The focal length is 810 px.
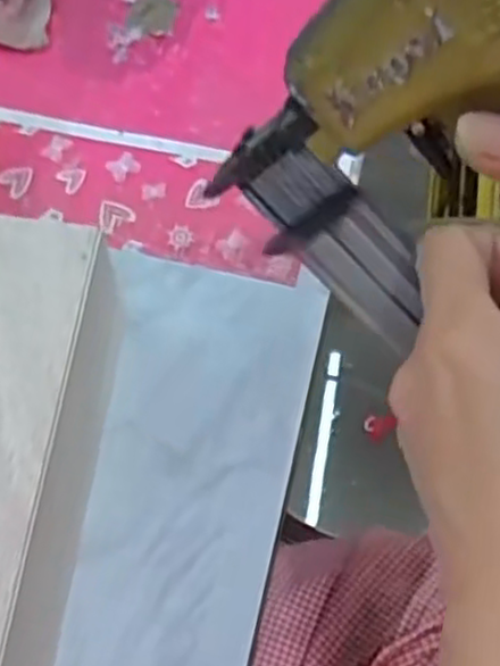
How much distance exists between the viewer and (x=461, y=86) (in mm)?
262

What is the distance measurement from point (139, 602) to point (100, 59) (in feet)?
1.145

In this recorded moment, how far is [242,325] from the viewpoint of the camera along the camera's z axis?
1.449 feet

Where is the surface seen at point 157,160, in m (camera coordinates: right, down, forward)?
(-0.057, -0.105, 0.504)

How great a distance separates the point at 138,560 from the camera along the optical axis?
1.281 feet

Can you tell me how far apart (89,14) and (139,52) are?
52mm

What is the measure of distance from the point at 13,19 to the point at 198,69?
12.6 centimetres

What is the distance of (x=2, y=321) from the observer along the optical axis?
34.5 cm

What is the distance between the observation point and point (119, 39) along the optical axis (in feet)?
1.789

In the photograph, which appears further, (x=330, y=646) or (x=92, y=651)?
(x=330, y=646)

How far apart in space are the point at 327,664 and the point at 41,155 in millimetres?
343

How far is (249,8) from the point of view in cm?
55.9

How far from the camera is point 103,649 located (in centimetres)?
37.0

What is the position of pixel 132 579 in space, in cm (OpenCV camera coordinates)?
(-5.7, 11.9, 38.6)

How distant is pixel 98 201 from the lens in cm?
49.3

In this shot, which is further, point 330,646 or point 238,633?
point 330,646

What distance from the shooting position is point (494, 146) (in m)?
0.265

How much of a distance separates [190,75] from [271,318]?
19.0 centimetres

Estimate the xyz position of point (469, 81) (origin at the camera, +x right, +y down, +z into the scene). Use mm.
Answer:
(69, -79, 260)

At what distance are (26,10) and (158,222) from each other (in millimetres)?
185
